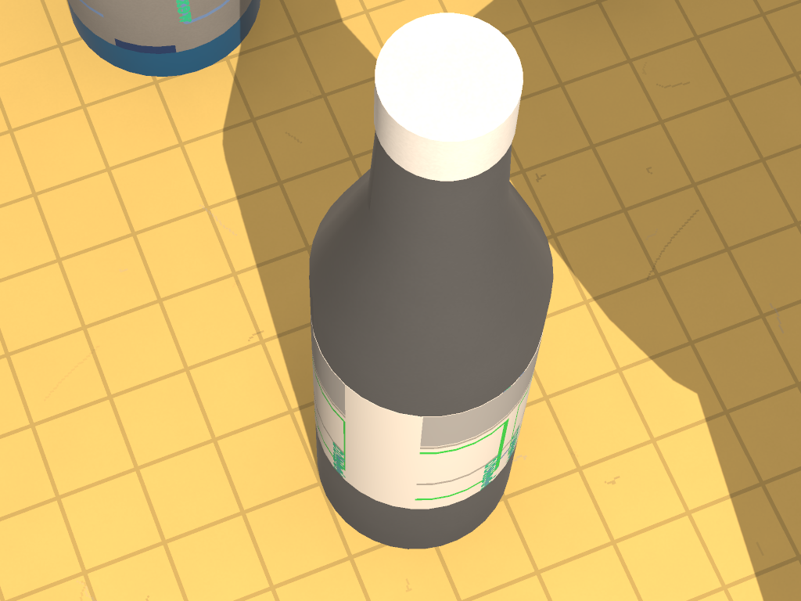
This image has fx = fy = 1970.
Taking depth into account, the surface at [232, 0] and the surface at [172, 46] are 1in apart.
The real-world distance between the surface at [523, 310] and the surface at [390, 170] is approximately 3in.
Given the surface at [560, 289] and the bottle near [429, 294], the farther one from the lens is the surface at [560, 289].
